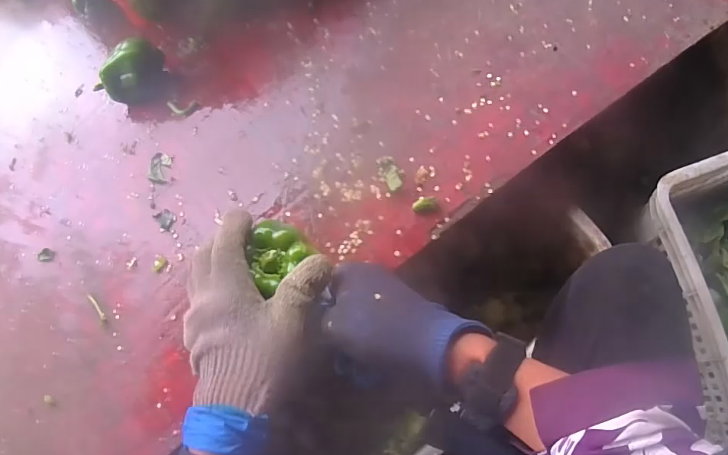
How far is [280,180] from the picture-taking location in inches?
18.06

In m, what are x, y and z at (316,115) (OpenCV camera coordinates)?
(-0.050, -0.117, 0.481)

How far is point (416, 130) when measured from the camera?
1.484 feet

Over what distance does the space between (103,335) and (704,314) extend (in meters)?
0.65

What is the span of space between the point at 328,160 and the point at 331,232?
74 mm

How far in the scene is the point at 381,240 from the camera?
1.358 feet

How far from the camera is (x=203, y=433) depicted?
11.03 inches

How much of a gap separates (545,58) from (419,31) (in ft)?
0.47

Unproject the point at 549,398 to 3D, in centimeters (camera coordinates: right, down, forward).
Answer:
(11.3, 10.1, 25.6)

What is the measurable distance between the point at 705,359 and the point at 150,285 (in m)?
0.62

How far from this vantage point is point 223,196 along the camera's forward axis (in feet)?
1.52

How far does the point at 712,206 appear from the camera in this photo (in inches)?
22.11

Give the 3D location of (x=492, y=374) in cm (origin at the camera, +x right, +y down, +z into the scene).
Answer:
(7.8, 8.7, 26.6)

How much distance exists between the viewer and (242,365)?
0.973ft

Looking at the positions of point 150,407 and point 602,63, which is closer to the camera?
point 150,407

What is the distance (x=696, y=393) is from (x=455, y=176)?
0.28m

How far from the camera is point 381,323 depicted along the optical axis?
301 mm

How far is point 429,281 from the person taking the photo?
2.102ft

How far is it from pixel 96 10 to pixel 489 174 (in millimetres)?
748
